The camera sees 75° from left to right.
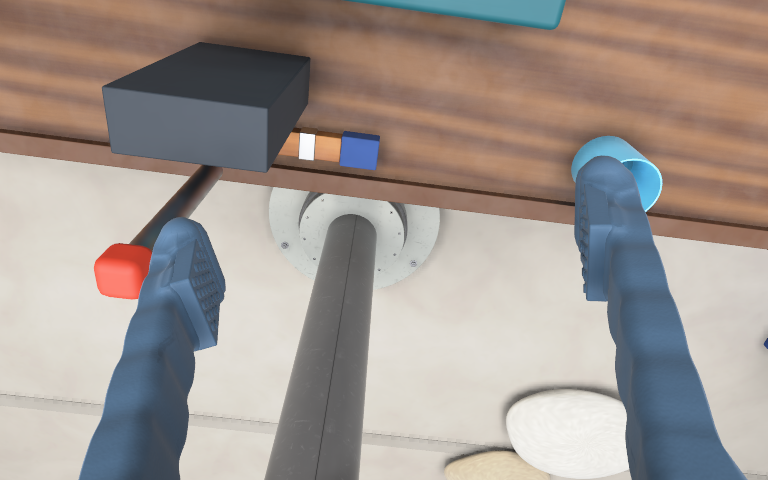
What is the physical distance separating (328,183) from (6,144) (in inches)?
17.39

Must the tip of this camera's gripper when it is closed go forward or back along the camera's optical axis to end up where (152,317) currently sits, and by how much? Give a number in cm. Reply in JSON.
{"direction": "back", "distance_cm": 4.6}

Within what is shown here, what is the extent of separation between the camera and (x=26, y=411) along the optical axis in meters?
2.123

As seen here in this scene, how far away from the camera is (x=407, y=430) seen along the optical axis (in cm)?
212.5

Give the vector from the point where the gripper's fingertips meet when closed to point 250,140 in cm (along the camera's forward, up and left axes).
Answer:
(26.2, 8.3, 11.9)

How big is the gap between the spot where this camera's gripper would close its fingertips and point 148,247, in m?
0.260

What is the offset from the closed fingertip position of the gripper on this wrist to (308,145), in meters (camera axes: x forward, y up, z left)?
(0.487, 0.121, 0.102)

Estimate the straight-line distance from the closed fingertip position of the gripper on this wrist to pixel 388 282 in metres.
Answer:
1.523

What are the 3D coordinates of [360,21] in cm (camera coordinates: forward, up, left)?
(61.0, 26.6, 2.9)

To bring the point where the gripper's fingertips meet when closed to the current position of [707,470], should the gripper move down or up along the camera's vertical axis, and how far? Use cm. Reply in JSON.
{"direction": "down", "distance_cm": 3.8}

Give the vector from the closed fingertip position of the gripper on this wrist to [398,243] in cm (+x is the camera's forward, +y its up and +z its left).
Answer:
(133.0, -1.5, -4.2)

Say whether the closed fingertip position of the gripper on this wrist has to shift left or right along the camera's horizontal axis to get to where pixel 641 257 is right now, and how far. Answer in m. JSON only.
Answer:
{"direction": "right", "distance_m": 0.059}

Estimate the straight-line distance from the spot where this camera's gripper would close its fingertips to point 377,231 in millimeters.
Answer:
1311

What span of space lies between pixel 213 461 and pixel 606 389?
1.721 meters

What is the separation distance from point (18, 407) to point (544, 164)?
2.395 metres

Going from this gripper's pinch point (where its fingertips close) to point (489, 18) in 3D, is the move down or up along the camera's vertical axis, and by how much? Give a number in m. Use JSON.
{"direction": "up", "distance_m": 0.212}

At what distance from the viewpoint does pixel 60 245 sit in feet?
5.592

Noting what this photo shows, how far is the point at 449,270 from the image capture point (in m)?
1.717

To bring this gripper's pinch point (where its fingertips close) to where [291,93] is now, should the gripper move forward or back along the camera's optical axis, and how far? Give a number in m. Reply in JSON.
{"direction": "forward", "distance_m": 0.350}

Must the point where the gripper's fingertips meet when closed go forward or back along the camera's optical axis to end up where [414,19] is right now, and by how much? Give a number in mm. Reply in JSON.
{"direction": "forward", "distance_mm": 431}
